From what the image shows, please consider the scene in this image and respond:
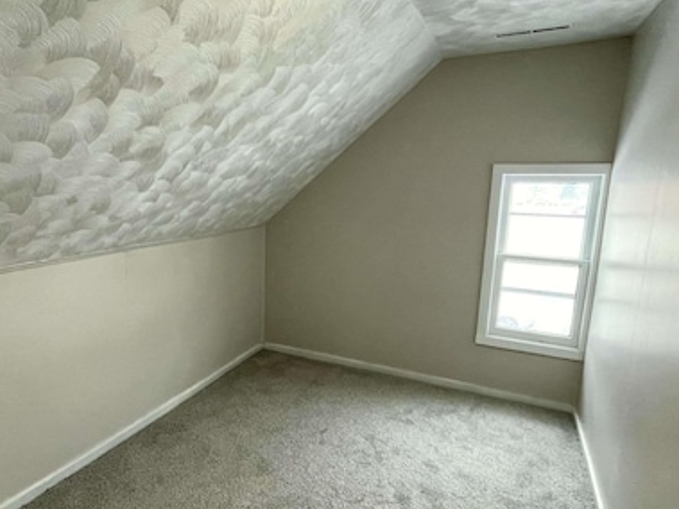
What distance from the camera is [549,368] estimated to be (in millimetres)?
3288

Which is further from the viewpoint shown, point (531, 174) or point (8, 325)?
point (531, 174)

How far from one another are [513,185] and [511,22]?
1051 mm

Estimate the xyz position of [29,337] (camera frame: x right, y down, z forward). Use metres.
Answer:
(-1.37, 0.37, 1.80)

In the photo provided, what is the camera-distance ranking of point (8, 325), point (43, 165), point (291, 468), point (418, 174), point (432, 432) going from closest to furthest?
point (43, 165)
point (8, 325)
point (291, 468)
point (432, 432)
point (418, 174)

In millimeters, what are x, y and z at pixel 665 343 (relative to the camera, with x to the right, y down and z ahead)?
(973, 282, 1648)

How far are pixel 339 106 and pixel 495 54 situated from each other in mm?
1161

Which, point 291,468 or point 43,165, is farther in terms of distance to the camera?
point 291,468

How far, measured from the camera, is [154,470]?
2140mm

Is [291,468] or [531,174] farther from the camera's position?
[531,174]

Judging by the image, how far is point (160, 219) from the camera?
226cm

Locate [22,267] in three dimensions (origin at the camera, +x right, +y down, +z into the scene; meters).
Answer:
(-1.35, 0.06, 1.74)

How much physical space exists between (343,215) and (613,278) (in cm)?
174

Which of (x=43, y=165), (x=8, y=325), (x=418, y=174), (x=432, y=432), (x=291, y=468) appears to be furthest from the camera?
(x=418, y=174)

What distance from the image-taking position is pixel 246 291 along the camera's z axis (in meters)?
3.66

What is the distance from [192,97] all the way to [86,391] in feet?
5.13

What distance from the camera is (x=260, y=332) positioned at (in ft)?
13.0

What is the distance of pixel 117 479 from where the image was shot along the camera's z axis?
6.68 ft

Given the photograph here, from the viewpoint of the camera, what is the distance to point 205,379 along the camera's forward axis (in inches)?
125

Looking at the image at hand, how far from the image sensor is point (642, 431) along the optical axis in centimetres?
178

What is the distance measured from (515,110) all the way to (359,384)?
6.81 feet

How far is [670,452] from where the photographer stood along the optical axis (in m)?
1.52

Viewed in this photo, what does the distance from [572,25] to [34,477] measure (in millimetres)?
3452
